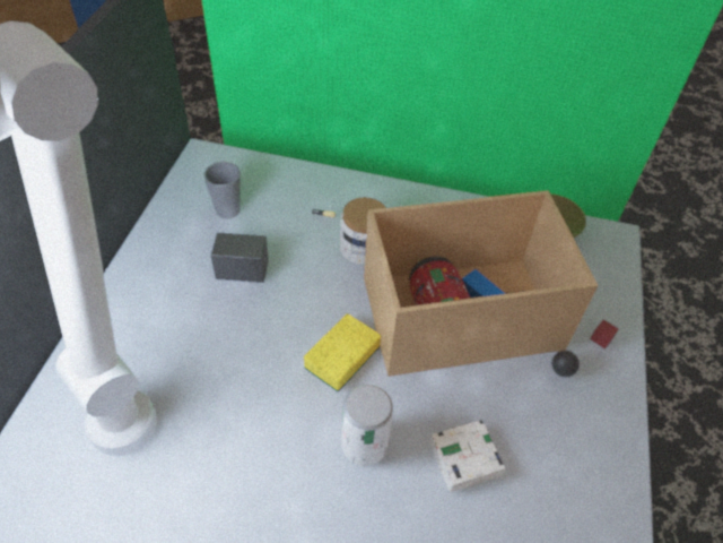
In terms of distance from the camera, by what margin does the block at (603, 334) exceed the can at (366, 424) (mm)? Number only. 218
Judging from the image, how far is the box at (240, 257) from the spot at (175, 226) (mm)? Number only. 198
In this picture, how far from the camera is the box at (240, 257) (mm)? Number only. 1096
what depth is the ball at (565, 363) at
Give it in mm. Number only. 1018
